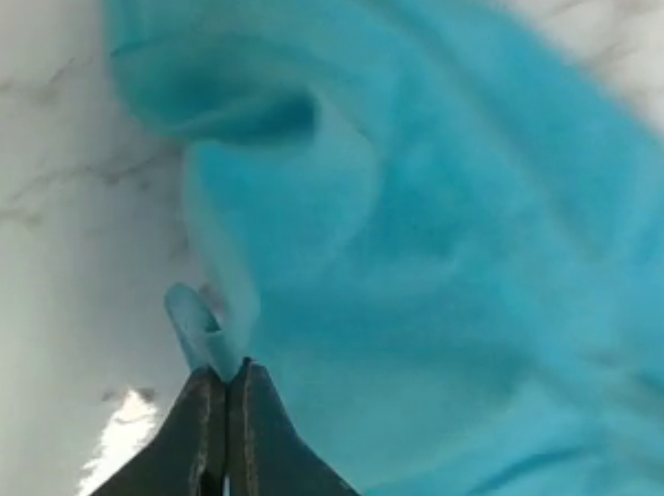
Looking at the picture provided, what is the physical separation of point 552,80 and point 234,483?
0.658 ft

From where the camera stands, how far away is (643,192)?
29.0 cm

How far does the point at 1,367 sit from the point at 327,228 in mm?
97

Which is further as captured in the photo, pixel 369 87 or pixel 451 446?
pixel 451 446

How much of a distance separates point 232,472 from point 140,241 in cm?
15.0

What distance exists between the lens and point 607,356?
0.932ft

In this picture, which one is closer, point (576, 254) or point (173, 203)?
point (173, 203)

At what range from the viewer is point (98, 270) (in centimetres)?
23.5

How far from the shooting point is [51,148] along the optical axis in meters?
0.226

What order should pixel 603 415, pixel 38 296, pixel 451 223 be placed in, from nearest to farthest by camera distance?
1. pixel 38 296
2. pixel 451 223
3. pixel 603 415

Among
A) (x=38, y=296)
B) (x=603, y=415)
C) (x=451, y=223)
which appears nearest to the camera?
(x=38, y=296)

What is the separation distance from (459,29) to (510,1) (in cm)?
3.8

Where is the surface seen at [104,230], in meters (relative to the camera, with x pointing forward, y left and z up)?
(0.234, 0.063, 0.005)

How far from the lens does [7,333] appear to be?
0.227m

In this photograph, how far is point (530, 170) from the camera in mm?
260

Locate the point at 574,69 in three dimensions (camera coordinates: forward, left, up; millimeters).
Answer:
(268, -71, 53)

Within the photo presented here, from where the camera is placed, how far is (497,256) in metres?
0.260

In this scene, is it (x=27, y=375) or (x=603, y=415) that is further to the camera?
(x=603, y=415)

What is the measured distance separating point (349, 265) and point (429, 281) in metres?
0.025

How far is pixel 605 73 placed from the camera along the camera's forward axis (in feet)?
0.969

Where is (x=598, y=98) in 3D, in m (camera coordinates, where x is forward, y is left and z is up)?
(0.274, -0.080, 0.045)

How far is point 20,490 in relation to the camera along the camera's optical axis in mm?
234

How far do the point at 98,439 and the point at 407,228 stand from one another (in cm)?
10.7
